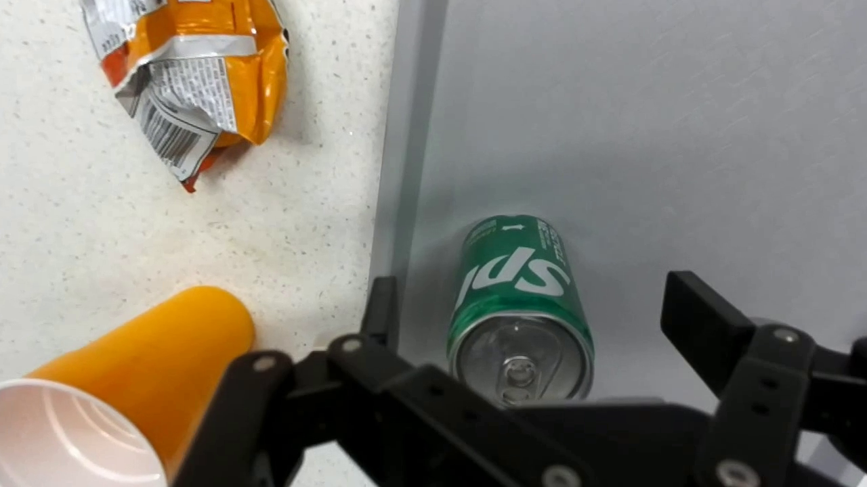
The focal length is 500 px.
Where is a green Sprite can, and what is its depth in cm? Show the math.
Pixel: (519, 347)
Edges: (452, 315), (580, 303)
Size in pixels = √((580 − 452)² + (315 − 303)²) = 129 px
Real size ≈ 5.0 cm
Distance = focal length × real size ÷ size in pixels = 500 × 5.0 ÷ 129 = 19.4 cm
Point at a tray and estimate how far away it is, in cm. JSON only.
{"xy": [648, 120], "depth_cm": 24.7}
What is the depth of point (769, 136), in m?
0.242
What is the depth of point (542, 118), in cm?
25.2
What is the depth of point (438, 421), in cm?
8.4
